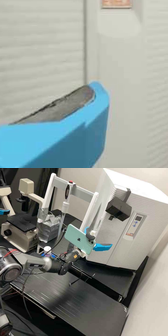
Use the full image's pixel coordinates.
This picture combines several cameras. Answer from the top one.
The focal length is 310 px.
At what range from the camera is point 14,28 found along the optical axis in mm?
144

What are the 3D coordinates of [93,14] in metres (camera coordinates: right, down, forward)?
(0.005, -0.039, 0.173)

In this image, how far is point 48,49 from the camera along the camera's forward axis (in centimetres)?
15.9

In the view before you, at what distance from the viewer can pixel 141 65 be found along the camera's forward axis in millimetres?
210

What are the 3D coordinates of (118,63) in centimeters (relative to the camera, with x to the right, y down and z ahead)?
(2.1, -1.3, 19.4)

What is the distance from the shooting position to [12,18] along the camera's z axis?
14.2 centimetres

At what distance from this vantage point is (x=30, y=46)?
5.97 inches

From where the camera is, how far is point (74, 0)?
0.164 metres

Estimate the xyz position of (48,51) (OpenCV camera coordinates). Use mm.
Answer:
(-18, -16, 159)

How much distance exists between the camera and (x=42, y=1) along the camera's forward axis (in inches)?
5.96

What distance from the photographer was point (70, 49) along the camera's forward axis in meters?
0.168

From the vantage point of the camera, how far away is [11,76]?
0.486 feet
